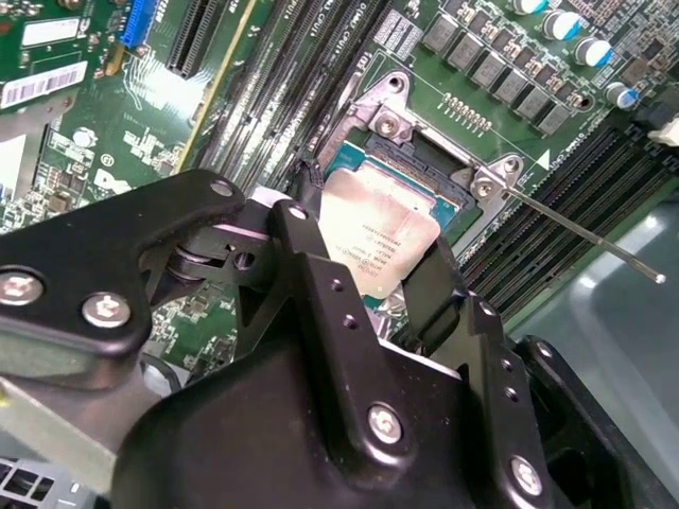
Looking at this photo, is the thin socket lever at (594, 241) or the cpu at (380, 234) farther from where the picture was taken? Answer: The cpu
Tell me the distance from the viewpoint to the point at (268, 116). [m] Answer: 0.159 m
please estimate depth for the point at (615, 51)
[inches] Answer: 5.7 in
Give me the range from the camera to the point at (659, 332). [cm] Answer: 15.4 cm
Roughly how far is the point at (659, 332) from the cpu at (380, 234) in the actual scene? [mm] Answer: 111 mm
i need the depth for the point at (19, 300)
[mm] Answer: 57 mm
